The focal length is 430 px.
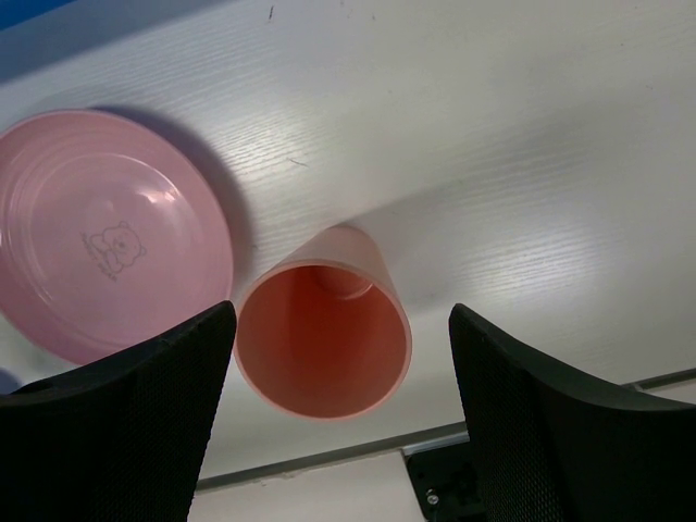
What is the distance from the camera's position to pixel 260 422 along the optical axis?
37.3 centimetres

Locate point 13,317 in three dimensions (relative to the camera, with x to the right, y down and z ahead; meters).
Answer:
(-0.266, 0.046, 0.325)

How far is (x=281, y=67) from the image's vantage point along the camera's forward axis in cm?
28.6

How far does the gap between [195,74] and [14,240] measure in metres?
0.191

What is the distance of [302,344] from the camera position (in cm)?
26.4

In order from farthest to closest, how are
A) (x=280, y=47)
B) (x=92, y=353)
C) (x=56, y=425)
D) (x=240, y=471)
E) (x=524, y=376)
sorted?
(x=240, y=471) > (x=92, y=353) > (x=280, y=47) > (x=524, y=376) > (x=56, y=425)

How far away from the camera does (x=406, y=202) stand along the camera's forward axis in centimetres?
30.9

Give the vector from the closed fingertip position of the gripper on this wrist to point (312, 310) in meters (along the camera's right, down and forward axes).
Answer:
(-0.026, 0.018, 0.153)

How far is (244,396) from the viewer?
1.197ft

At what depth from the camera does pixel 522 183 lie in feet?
0.985

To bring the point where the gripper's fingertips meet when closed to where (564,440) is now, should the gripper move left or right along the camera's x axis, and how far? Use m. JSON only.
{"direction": "right", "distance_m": 0.038}

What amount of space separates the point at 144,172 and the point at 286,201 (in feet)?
0.340

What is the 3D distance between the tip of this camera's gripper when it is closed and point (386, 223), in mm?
173

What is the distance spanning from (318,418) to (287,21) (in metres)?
0.246

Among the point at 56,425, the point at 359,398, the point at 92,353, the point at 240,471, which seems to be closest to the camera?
the point at 56,425

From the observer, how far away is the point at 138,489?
0.280 ft

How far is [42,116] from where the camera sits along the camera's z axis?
0.929 feet

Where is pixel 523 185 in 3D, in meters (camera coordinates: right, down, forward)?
(0.117, -0.051, 0.301)

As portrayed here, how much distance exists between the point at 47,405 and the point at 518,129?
297mm

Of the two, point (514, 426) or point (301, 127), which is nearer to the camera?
point (514, 426)

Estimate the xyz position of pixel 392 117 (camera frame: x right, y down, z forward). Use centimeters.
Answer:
(2.4, -9.6, 29.2)

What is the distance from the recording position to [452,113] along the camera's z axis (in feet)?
0.949

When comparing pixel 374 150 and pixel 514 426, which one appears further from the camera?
pixel 374 150

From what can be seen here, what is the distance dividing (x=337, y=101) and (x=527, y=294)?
0.200m

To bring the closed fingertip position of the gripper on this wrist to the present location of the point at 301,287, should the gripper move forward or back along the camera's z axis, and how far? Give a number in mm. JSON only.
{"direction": "forward", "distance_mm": 153}

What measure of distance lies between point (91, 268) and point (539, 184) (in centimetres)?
34.4

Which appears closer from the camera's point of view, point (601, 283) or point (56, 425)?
point (56, 425)
